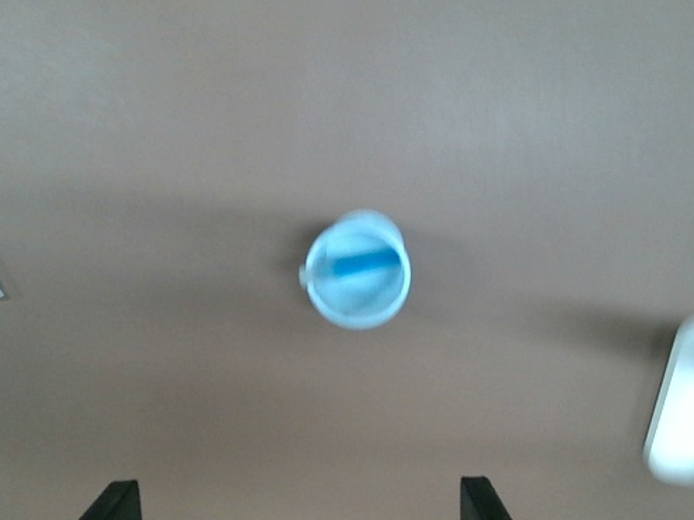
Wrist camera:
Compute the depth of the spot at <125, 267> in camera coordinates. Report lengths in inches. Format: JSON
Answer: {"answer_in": 23.0}
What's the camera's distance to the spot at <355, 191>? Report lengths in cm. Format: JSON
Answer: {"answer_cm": 54.8}
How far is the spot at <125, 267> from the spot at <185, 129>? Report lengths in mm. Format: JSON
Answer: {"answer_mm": 163}
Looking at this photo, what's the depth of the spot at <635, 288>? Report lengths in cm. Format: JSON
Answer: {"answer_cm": 54.0}
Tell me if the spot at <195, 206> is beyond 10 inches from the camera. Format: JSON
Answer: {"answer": true}
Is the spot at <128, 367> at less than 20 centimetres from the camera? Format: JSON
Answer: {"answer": false}
